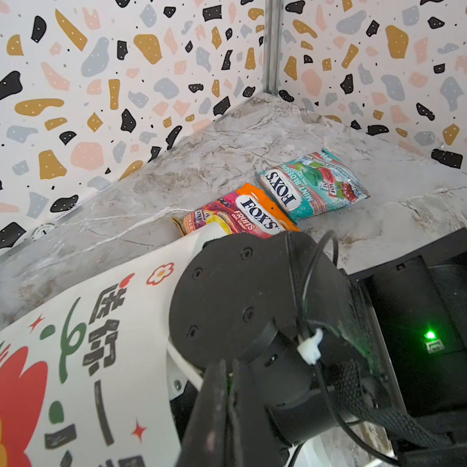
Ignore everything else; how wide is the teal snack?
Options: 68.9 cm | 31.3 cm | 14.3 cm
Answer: 14.3 cm
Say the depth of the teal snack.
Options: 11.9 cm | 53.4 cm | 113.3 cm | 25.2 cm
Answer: 53.4 cm
